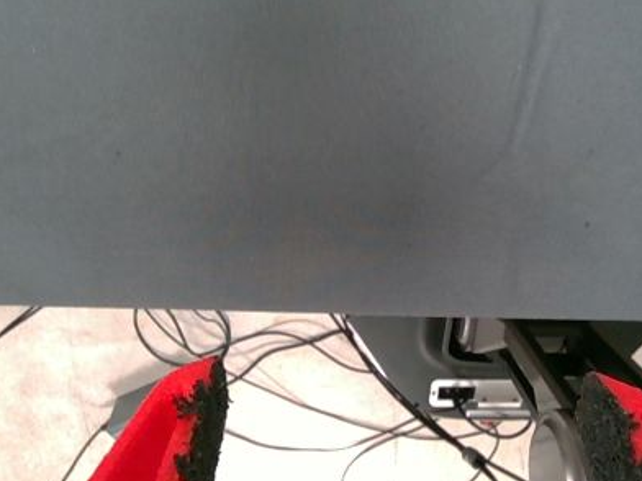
The actual distance between the spot at pixel (218, 221) and the spot at pixel (310, 182) is close to 35 mm.
The distance from the spot at pixel (531, 298) to the spot at pixel (99, 272) is 158 mm.
The distance between the lens and the spot at pixel (326, 467) is 1565 mm.
The spot at pixel (500, 54) and the spot at pixel (61, 429) sit about 1551 mm from each other.
Looking through the camera, the spot at pixel (500, 54) is about 190 mm away.
The spot at pixel (531, 298) sits 235 mm from the camera.
The spot at pixel (99, 272) appears at a camera distance of 231 mm.
As far as I can tell, the spot at pixel (61, 429) is 1503 mm from the camera.
